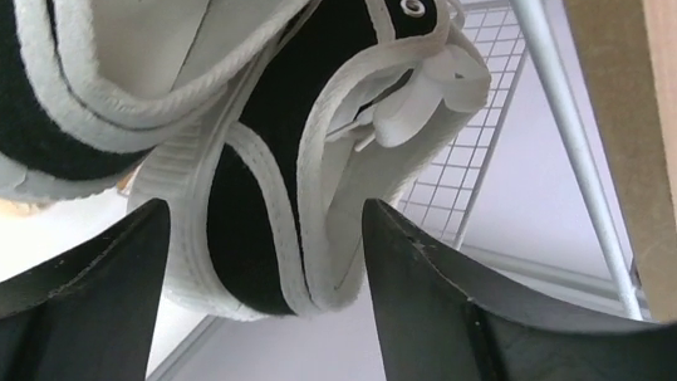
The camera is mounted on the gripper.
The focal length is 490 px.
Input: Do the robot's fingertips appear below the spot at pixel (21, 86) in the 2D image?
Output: yes
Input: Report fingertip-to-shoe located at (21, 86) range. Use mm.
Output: about 77mm
